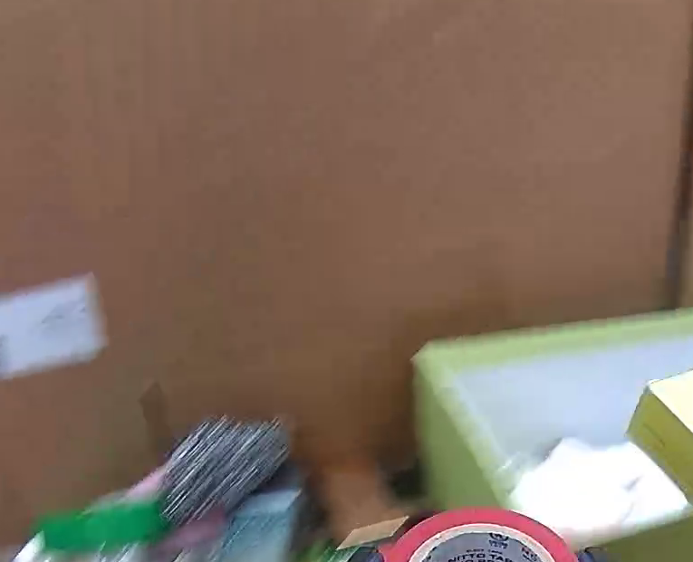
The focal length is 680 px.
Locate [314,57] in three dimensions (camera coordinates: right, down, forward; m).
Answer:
(-0.018, -0.106, 0.308)

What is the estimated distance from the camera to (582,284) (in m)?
0.385

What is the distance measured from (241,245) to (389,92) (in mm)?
103

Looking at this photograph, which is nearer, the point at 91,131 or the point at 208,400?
the point at 91,131

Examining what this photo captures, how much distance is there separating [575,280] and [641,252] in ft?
0.160

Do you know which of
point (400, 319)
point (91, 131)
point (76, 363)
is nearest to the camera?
point (91, 131)

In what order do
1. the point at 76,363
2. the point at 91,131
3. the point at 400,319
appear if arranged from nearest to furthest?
the point at 91,131 → the point at 76,363 → the point at 400,319

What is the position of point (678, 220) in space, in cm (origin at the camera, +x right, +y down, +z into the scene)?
(20.5, -4.4, 38.5)

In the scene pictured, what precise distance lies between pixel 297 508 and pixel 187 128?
195 millimetres

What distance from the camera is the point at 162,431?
35.3 centimetres

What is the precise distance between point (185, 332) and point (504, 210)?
180 mm

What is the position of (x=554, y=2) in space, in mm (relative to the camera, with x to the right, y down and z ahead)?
(101, -150, 320)

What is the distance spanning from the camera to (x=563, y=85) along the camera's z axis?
33.8cm

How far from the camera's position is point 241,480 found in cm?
32.4

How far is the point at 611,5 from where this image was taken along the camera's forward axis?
1.070 feet

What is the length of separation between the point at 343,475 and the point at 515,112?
0.726ft

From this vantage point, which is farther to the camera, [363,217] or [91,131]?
[363,217]

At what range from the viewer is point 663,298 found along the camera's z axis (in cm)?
40.2

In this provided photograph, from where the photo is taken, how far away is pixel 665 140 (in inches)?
14.28

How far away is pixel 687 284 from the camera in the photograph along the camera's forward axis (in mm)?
393

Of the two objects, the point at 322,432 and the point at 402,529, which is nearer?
the point at 402,529

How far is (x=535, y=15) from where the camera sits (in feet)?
1.053

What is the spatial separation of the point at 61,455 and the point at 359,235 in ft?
0.665
